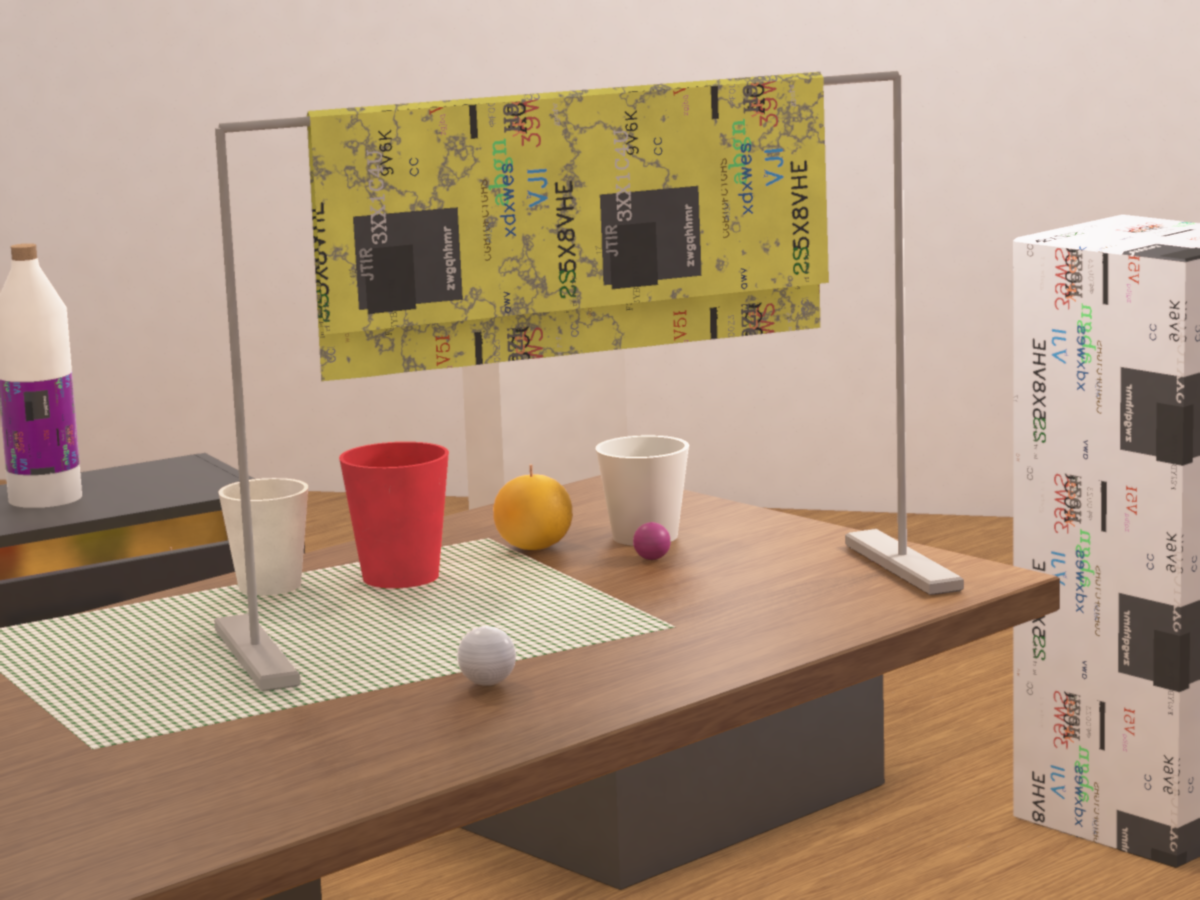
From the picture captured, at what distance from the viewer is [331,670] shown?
206.2 centimetres

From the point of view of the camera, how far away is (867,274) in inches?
216.02

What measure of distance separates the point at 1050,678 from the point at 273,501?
1885 millimetres

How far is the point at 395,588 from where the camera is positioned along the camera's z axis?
2.262 m

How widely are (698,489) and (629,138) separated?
3610 millimetres

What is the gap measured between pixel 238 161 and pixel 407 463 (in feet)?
11.759

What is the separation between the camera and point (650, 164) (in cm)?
211.0

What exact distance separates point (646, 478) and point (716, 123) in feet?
1.151

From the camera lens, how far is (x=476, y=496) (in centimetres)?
476.9

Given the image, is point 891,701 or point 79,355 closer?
point 891,701

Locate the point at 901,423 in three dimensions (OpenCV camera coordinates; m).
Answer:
(0.242, -0.021, 2.233)

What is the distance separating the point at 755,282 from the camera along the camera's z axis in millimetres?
2157

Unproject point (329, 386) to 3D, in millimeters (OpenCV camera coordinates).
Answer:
(-570, -134, 5858)

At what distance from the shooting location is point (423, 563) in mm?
2263

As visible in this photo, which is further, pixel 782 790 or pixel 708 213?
pixel 782 790

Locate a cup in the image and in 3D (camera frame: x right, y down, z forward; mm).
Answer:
(397, 510), at (-163, 49, 2238)

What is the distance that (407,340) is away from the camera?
209.3 cm

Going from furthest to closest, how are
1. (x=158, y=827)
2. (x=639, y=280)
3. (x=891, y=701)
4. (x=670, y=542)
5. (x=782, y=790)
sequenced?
(x=891, y=701)
(x=782, y=790)
(x=670, y=542)
(x=639, y=280)
(x=158, y=827)
